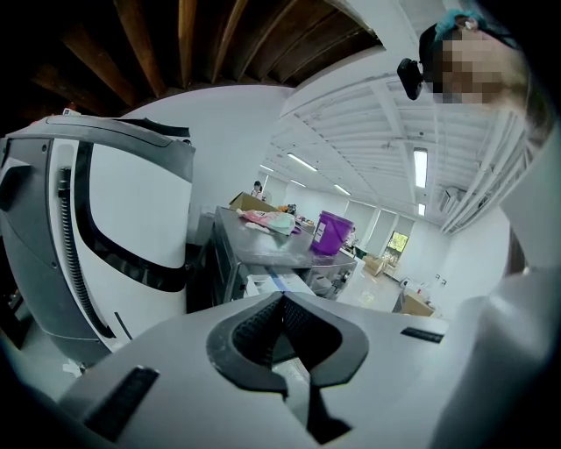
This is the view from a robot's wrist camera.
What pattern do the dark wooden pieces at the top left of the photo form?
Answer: Spaced-out slats or beams
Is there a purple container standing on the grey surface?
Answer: Yes, a purple container is standing near the end of the grey surface.
From the camera's point of view, how much farther is the point at [365, 196] than the point at [238, 188]? Roughly is fine.
Answer: 3.1 meters.
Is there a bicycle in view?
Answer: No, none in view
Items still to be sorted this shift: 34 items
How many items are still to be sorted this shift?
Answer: There are 34 items still to be sorted this shift.
